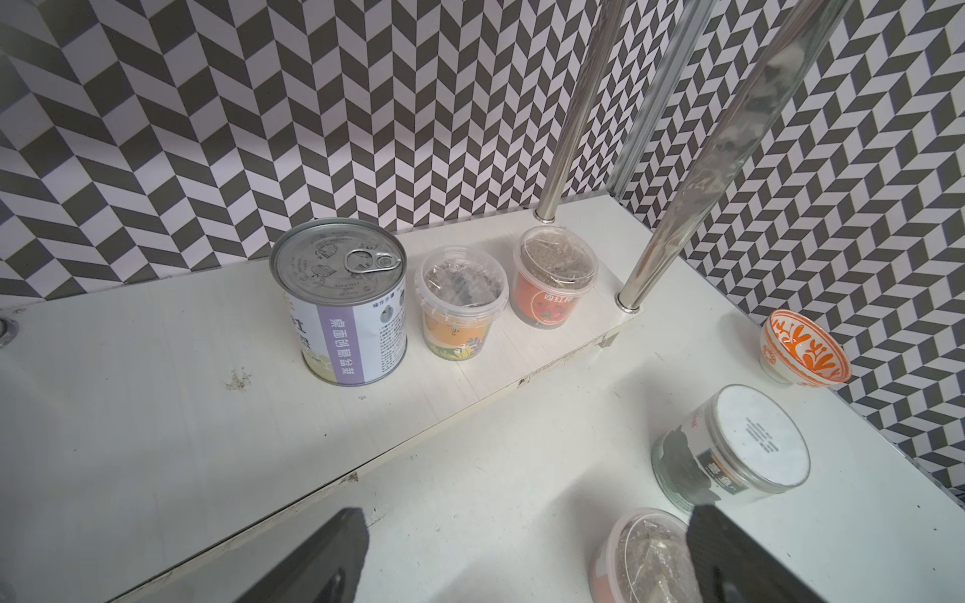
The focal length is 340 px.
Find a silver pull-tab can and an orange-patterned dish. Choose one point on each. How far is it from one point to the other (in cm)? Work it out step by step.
Silver pull-tab can: at (340, 302), depth ≈ 19.0 cm
Orange-patterned dish: at (803, 346), depth ≈ 48.8 cm
Difference across the image ≈ 51.8 cm
Depth difference = 48.8 - 19.0 = 29.8 cm
Straight-line distance = √(difference across the image² + depth difference²) = √(51.8² + 29.8²) = 59.8 cm
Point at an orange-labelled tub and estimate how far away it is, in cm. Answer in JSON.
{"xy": [553, 282], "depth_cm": 29.0}
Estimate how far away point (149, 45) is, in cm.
23.8
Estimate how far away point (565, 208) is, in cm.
60.7
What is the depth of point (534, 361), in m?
0.304
